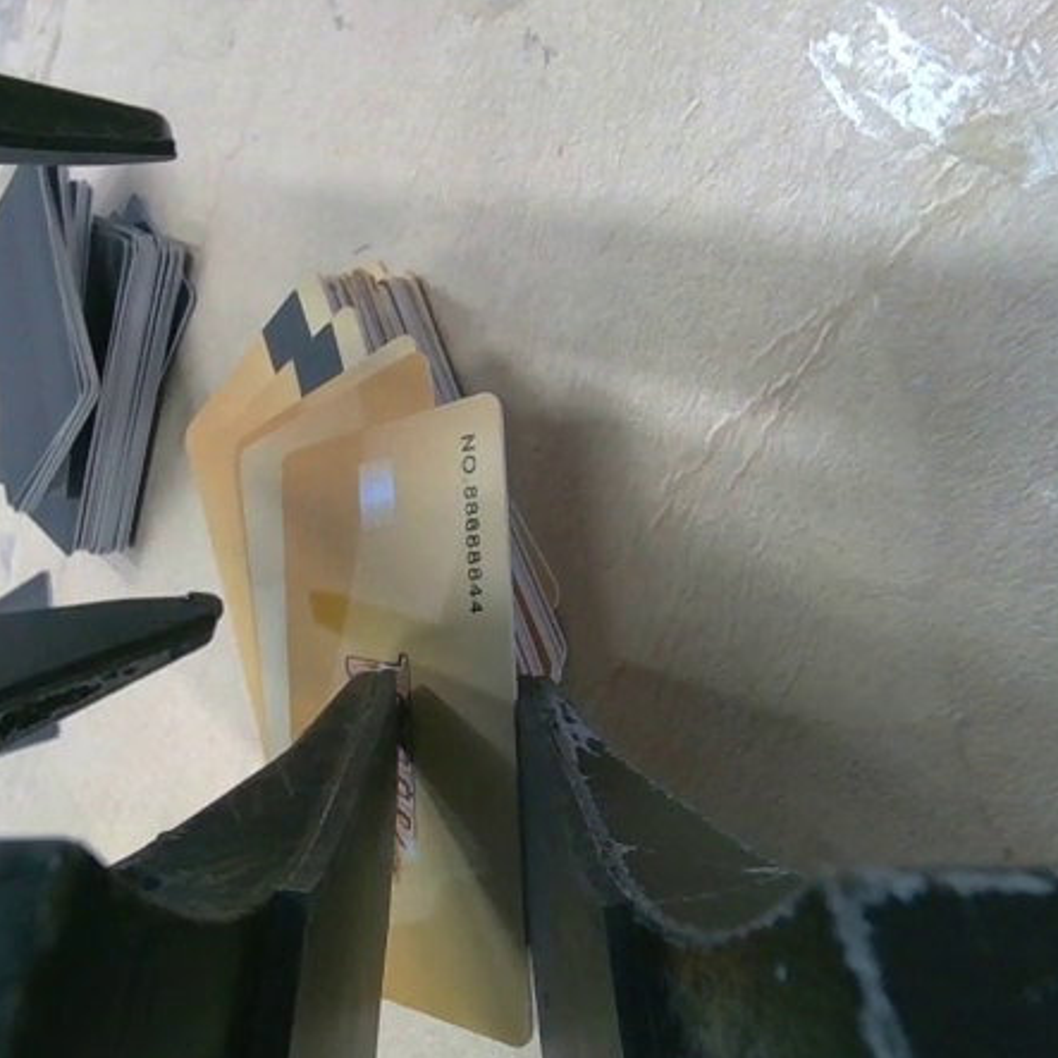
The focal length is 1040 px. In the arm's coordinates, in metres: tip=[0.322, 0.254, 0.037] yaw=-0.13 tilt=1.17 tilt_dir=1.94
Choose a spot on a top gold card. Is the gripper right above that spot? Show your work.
Top gold card: at (409, 533)
Spot straight below the gripper: (459, 706)
Offset right in the picture ~ -0.006 m
Offset up in the picture ~ 0.025 m
Picture right, in the arm's axes = (cos(yaw), sin(yaw)) = (cos(-0.13), sin(-0.13)) = (0.992, -0.130)
Picture up, in the arm's axes = (-sin(yaw), cos(yaw)) = (0.130, 0.992)
Move = offset right * picture right + offset up * picture up = -0.006 * (0.992, -0.130) + 0.025 * (0.130, 0.992) = (-0.003, 0.026) m
Target = tip + move = (0.322, 0.254) + (-0.003, 0.026) = (0.319, 0.280) m
Distance to move = sqrt((-0.003)**2 + 0.026**2) = 0.026 m
Lined up (within 0.02 m)? 0.026 >= 0.02, so no
